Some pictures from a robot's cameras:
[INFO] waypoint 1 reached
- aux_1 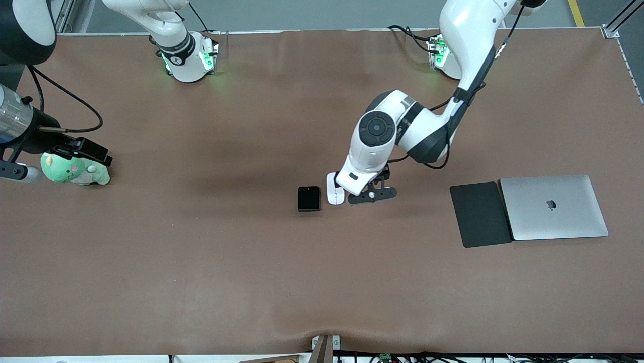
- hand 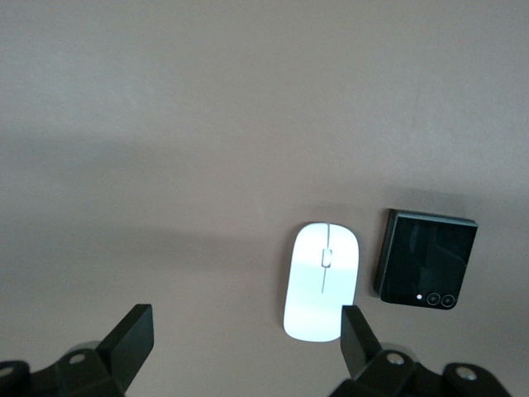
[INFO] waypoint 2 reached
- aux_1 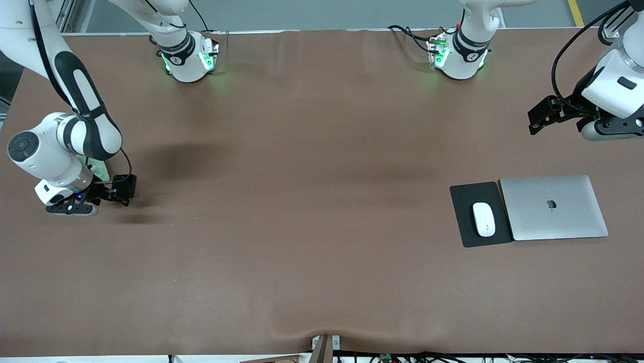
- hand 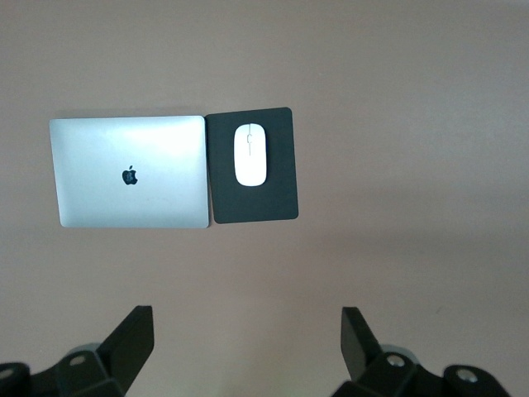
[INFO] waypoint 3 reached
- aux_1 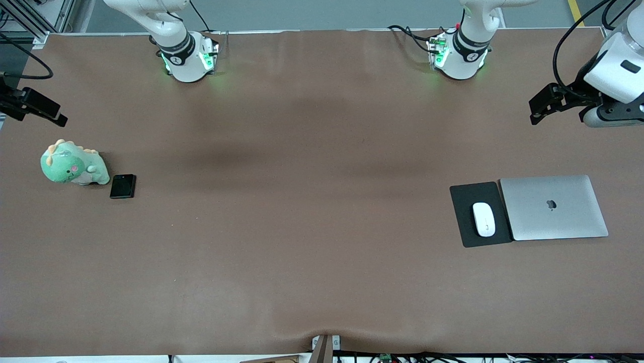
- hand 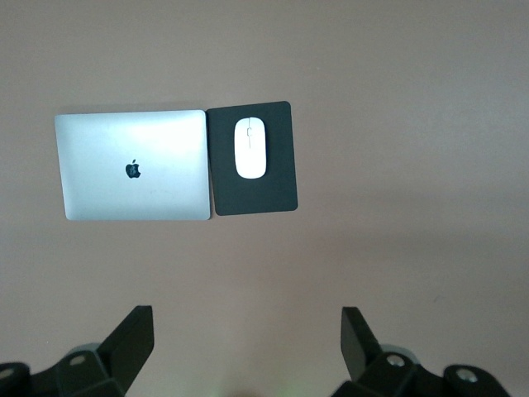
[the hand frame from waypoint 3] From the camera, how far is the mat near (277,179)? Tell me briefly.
It's about 621 mm away.

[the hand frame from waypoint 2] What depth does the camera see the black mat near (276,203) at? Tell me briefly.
It's 612 mm away.

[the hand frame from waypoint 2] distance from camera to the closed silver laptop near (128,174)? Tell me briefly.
I'd estimate 610 mm.

